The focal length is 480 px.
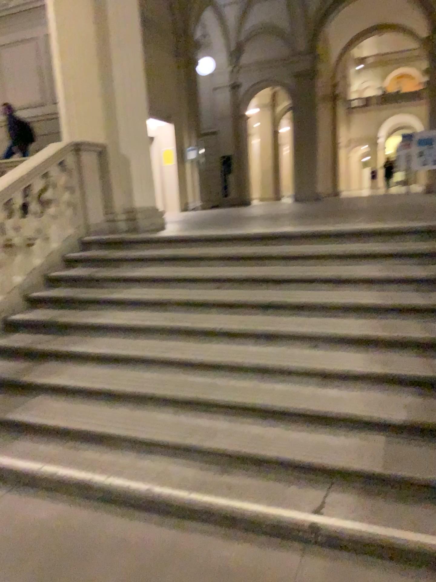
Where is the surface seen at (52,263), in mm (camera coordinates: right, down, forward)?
(-1687, -214, 4934)

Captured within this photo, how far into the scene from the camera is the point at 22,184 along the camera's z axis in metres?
4.55

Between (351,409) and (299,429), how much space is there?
33cm

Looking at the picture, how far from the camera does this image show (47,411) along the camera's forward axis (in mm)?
3258

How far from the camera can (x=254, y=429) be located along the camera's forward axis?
278cm

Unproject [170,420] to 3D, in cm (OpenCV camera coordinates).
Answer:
(-29, 84, 297)

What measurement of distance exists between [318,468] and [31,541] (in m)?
1.52

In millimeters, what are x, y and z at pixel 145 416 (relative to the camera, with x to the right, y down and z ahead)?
(-451, 826, 3031)

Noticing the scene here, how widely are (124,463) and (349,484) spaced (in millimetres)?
1284

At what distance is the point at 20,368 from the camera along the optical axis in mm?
3588

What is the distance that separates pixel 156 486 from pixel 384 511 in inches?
46.4

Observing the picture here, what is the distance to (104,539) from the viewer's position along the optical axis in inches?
95.5

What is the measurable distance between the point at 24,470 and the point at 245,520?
141 centimetres

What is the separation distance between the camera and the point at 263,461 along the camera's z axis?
108 inches

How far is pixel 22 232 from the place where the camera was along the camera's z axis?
4.59m

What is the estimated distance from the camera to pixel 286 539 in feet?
7.72

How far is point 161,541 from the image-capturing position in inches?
94.0
